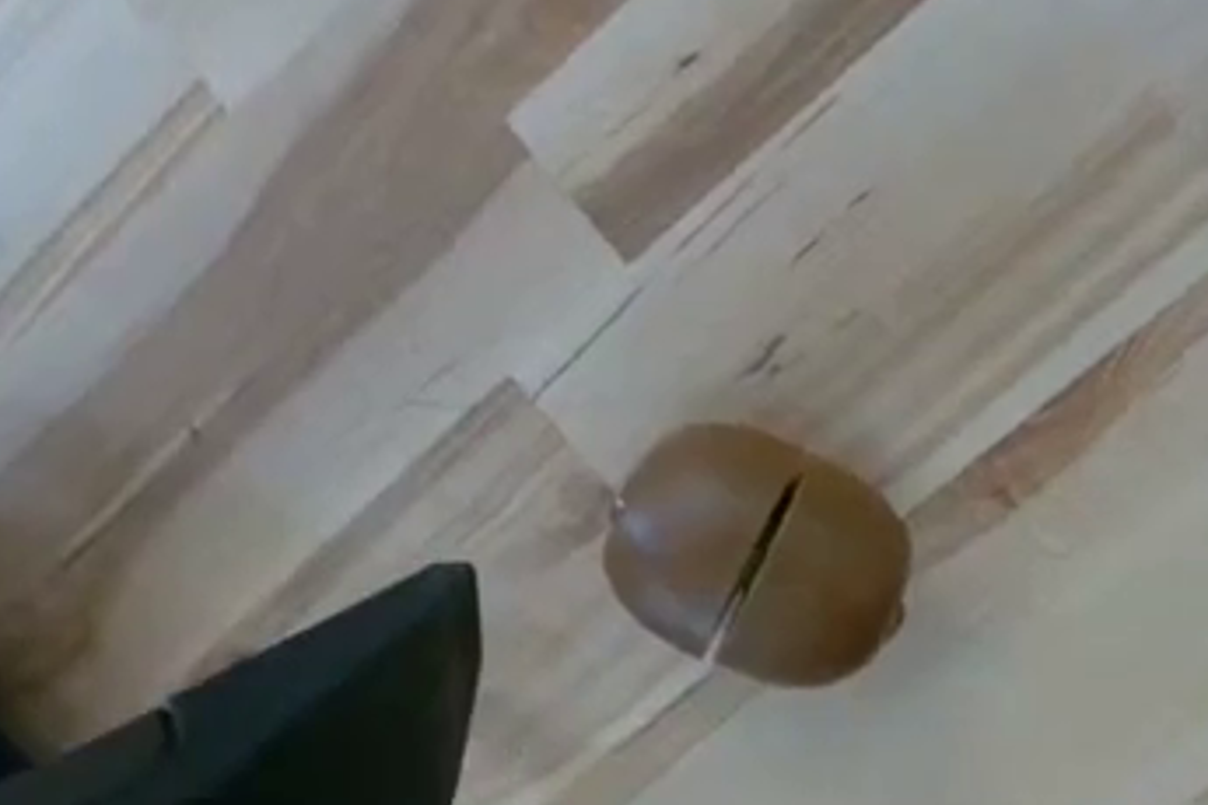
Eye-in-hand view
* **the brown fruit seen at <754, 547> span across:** 6 cm.
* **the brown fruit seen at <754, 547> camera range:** 24 cm.
